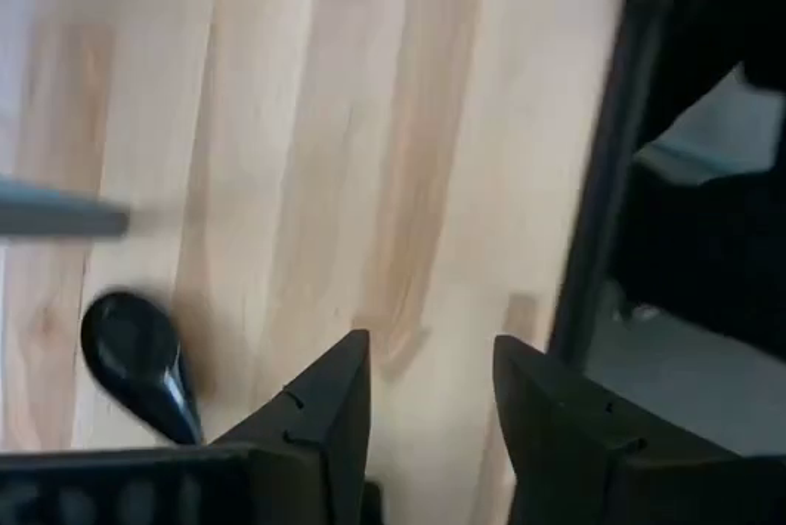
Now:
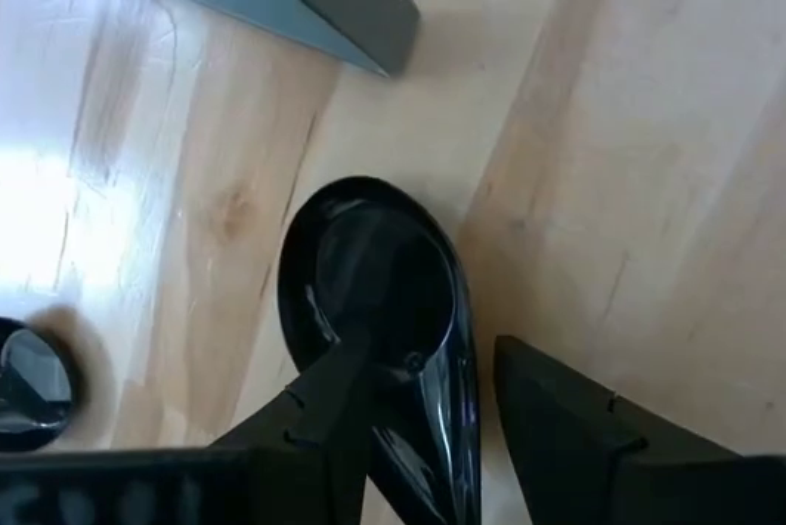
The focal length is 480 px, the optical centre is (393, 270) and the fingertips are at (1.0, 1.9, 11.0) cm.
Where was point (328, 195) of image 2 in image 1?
[103, 303]
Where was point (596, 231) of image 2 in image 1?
[229, 287]
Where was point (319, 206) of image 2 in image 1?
[99, 308]
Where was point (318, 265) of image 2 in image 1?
[102, 339]
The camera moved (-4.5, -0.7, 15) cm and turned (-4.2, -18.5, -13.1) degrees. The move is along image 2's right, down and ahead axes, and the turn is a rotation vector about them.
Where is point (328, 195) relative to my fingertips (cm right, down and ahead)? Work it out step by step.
In image 1: (103, 303)
Lens distortion: too large to triangulate
Estimated depth ≈ 11.6 cm
Right of the camera = (x - centre x) * depth / focal length = (328 - 393) * 11.6 / 480 = -1.6 cm
Down from the camera = (y - centre y) * depth / focal length = (195 - 270) * 11.6 / 480 = -1.8 cm
Offset = (right, down, depth) - fingertips = (-1.6, -1.8, 11.6) - (1.0, 1.9, 11.0) = (-2.6, -3.7, 0.6) cm
Between the fingers? no
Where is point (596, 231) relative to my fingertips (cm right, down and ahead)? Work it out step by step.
In image 1: (229, 287)
Lens distortion: small
With the camera's turn undone = (229, 287) rotated by (4.2, 18.5, 13.1) degrees = (393, 233)
Shift in x = 393 - 596 = -203 px
Pixels from centre = 393 - 393 = 0 px
Depth = (focal length * move right - pixels from centre * move ahead) / shift = (480 * (-4.5) - 0 * 15) / (-203) = (-2160 - 0) / (-203) = -2160 / (-203) = 10.6 cm
Right of the camera = (x - centre x) * depth / focal length = (596 - 393) * 10.6 / 480 = 4.5 cm
Down from the camera = (y - centre y) * depth / focal length = (231 - 270) * 10.6 / 480 = -0.9 cm
Offset = (right, down, depth) - fingertips = (4.5, -0.9, 10.6) - (1.0, 1.9, 11.0) = (3.5, -2.8, -0.4) cm
Between the fingers? no
